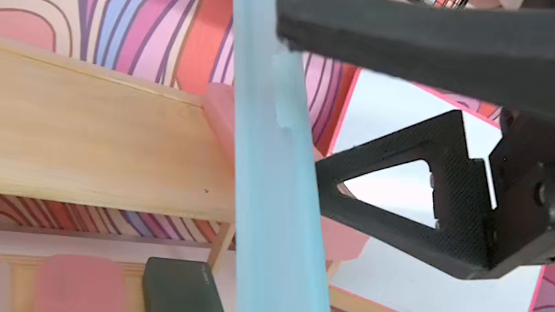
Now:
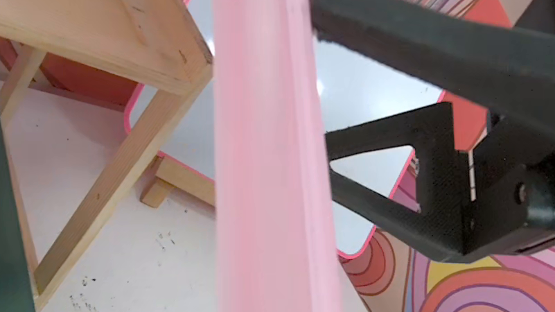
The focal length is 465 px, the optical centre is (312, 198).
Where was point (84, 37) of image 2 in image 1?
hidden
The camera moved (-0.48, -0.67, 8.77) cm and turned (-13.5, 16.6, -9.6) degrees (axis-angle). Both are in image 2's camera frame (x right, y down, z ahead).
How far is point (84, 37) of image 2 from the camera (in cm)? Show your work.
Same point in image 1: hidden, so can't triangulate
Depth ≈ 20.5 cm
